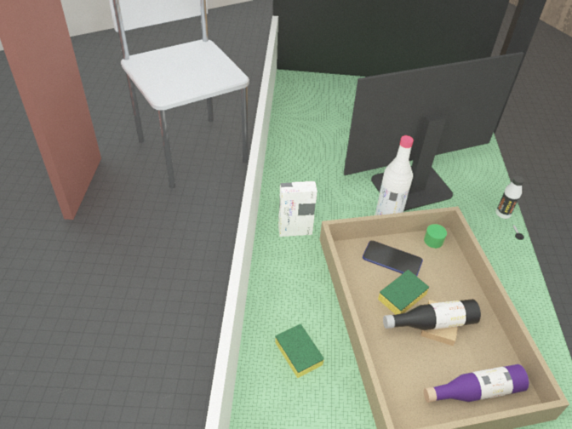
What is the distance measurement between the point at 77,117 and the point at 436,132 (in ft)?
5.132

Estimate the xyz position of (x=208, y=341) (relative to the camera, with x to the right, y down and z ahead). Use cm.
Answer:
(-27.8, 46.2, 201.4)

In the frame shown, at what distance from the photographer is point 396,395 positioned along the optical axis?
1205 millimetres

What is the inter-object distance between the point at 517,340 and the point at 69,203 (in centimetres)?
183.9

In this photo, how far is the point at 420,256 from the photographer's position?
4.892ft

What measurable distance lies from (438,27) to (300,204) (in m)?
0.985

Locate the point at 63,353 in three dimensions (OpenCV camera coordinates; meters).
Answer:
(-0.773, 0.485, 1.964)

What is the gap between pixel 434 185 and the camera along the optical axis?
5.544 feet

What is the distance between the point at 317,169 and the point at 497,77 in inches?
23.34

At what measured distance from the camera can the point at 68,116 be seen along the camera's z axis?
2.279 m

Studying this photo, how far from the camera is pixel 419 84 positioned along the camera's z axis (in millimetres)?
1393

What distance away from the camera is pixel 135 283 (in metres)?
2.183

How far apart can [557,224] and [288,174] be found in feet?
4.943

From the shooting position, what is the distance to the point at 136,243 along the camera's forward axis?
2330 mm

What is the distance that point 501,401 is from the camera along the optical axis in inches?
47.30

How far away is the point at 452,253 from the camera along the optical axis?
59.22 inches

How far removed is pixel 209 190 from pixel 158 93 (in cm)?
50.4

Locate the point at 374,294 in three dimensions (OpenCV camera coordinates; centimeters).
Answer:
(22.7, 20.4, 139.7)
